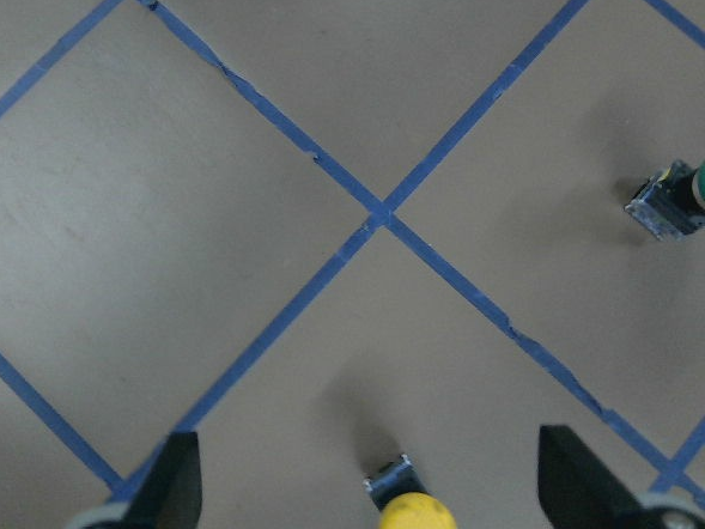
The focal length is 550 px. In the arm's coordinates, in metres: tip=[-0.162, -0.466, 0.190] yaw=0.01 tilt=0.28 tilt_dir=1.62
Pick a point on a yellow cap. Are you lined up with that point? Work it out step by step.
Yellow cap: pixel (411, 510)
Going straight down, the gripper lands at: (348, 391)
Gap right in the image ≈ 0.033 m
Gap up in the image ≈ -0.063 m
Image right, in the arm's axes = (cos(yaw), sin(yaw)) = (cos(0.01), sin(0.01)) = (1.000, 0.010)
Image up, in the arm's axes = (-sin(yaw), cos(yaw)) = (-0.010, 1.000)
Move = gap right · image right + gap up · image up = 0.033 · (1.000, 0.010) + (-0.063) · (-0.010, 1.000) = (0.034, -0.063) m
Target = tip + move = (-0.162, -0.466) + (0.034, -0.063) = (-0.128, -0.529) m
Length of the move = √(0.034² + (-0.063)²) = 0.072 m
Lined up (within 0.02 m)? 0.072 ≥ 0.02, so no
